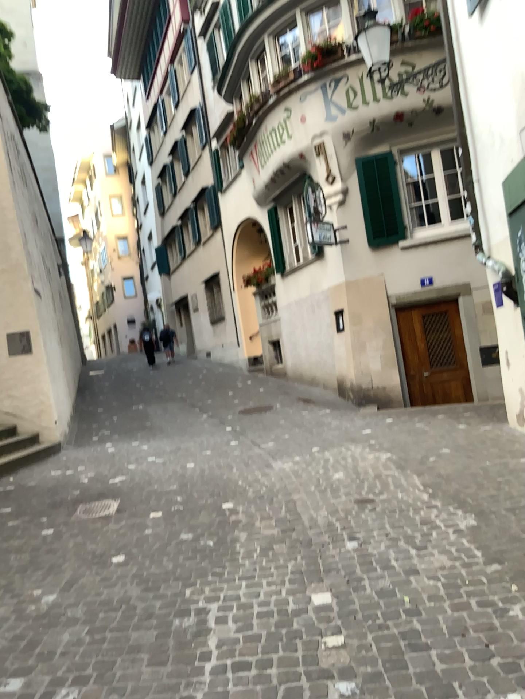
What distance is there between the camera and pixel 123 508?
4.91 metres

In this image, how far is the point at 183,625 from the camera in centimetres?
276

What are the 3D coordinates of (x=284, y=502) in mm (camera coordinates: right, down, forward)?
(186, 1292, 4688)

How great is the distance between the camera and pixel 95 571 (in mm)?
3553

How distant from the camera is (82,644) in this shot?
2.67 meters

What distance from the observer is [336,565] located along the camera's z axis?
3.26m

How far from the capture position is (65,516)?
15.9 ft

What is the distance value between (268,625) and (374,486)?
2273 millimetres

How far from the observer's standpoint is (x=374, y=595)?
2828 mm

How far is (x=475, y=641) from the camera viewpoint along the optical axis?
2.35 meters

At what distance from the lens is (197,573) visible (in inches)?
132

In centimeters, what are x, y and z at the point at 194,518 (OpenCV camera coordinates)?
(-51, 135, 446)

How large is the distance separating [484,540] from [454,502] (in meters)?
0.74

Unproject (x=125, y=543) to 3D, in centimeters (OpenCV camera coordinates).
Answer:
(-93, 139, 401)

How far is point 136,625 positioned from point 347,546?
1.34 metres
